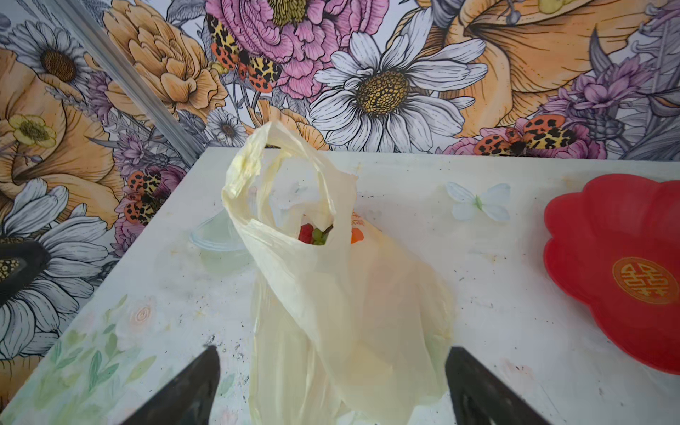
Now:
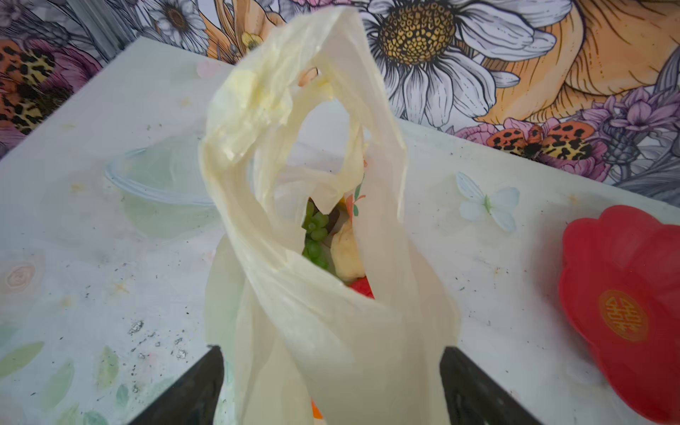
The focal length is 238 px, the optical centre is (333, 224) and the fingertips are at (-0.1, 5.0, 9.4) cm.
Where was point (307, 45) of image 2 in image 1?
[261, 139]
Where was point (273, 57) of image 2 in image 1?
[249, 147]
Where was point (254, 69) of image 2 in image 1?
[242, 154]
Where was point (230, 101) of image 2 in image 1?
[233, 170]
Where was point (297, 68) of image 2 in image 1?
[260, 150]
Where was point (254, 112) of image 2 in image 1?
[243, 172]
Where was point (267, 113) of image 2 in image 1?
[249, 171]
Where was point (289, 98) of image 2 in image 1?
[259, 162]
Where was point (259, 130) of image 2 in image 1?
[246, 179]
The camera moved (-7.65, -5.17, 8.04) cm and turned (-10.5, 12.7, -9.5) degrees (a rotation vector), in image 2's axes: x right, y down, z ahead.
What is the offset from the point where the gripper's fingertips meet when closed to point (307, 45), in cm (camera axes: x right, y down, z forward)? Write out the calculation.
Same point in image 1: (261, 139)
Lens distortion: small
Without the rotation = (261, 139) rotated by (10.5, -12.7, 9.5) degrees = (210, 56)
Parallax in x = 210 - 307 = -97 px
Pixels from centre = 210 - 333 = -123 px
Depth = (focal length * move right - pixels from centre * move ahead) / parallax = (238 * (-7.65) - (-123) * 8.04) / (-97) = (-1820.7 - (-988.92)) / (-97) = -831.78 / (-97) = 8.6 cm
Right of the camera ~ -0.9 cm
Down from the camera ~ -6.1 cm
From the fingertips = (right, down, depth) - fingertips = (-0.9, -6.1, 8.6) - (-0.1, 5.0, 9.4) = (-0.8, -11.1, -0.8) cm
Between the fingers? no
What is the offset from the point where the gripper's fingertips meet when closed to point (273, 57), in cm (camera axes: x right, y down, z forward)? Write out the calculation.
Same point in image 1: (249, 147)
Lens distortion: small
Without the rotation = (249, 147) rotated by (10.5, -12.7, 9.5) degrees = (194, 62)
Parallax in x = 194 - 273 = -79 px
Pixels from centre = 194 - 333 = -139 px
Depth = (focal length * move right - pixels from centre * move ahead) / parallax = (238 * (-7.65) - (-139) * 8.04) / (-79) = (-1820.7 - (-1117.56)) / (-79) = -703.14 / (-79) = 8.9 cm
Right of the camera ~ -2.2 cm
Down from the camera ~ -5.9 cm
From the fingertips = (right, down, depth) - fingertips = (-2.2, -5.9, 8.9) - (-0.1, 5.0, 9.4) = (-2.1, -10.9, -0.5) cm
Between the fingers? no
